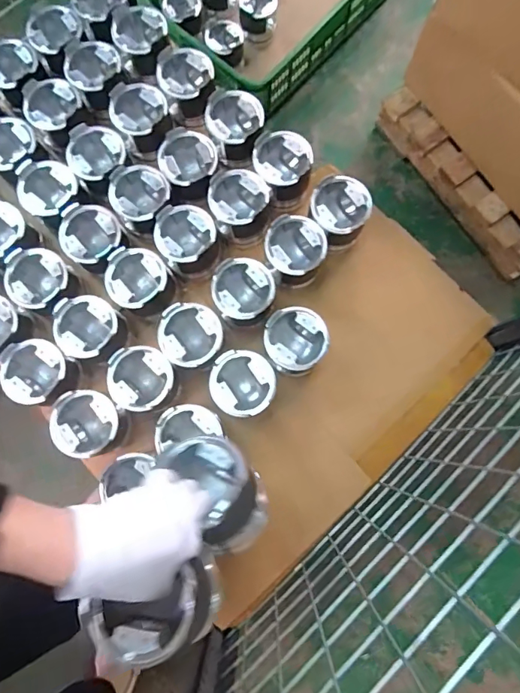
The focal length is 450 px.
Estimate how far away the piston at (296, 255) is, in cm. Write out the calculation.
Endpoints: (295, 215), (295, 286)
Actual size ≈ 12.1 cm
Size in the image = 286 - 215 = 71 px
Depth = focal length * actual size / size in the image = 450 * 12.1 / 71 = 76.7 cm
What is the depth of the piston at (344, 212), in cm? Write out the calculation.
Endpoints: (339, 175), (339, 249)
Actual size ≈ 13.0 cm
Size in the image = 249 - 175 = 74 px
Depth = focal length * actual size / size in the image = 450 * 13.0 / 74 = 79.1 cm
